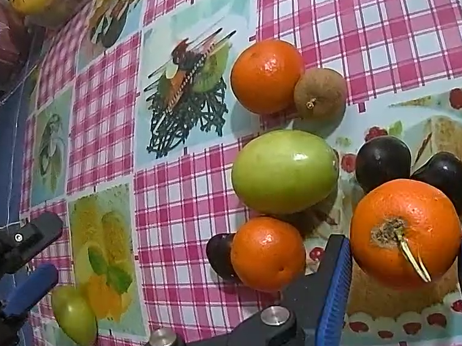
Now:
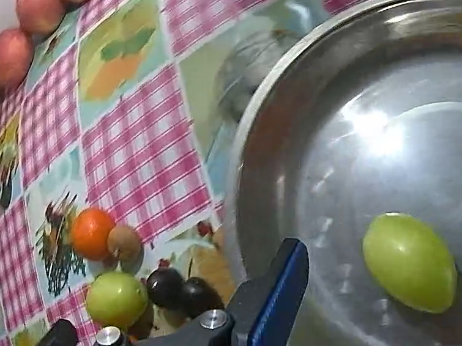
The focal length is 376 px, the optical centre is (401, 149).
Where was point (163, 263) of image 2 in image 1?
[376, 132]
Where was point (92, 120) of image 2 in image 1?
out of view
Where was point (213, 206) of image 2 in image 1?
out of view
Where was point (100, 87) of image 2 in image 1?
out of view
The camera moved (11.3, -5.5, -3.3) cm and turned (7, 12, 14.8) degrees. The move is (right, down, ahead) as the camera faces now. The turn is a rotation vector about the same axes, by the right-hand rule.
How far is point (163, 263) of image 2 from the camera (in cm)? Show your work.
Match in image 1: (376, 132)
Lens distortion: too large to triangulate
Depth ~ 21.0 cm
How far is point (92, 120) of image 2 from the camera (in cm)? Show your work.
Match in image 1: out of view, so can't triangulate
Depth ~ 24.7 cm
